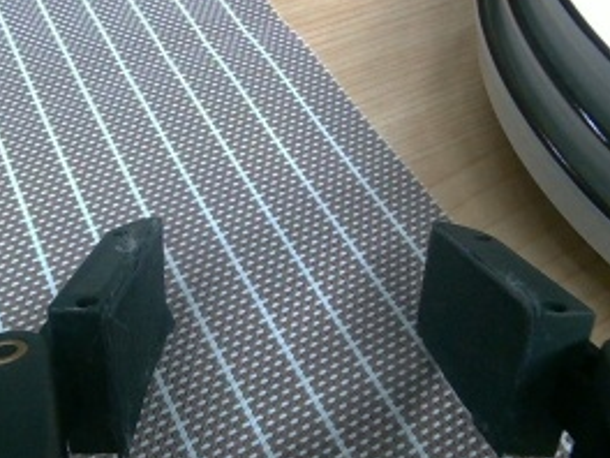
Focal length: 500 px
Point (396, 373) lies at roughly 10.3 cm from the camera.
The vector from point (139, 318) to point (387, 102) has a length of 9.6 cm.
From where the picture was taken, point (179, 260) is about 11.0 cm away.
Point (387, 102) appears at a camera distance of 14.2 cm.
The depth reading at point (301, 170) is 12.7 cm.
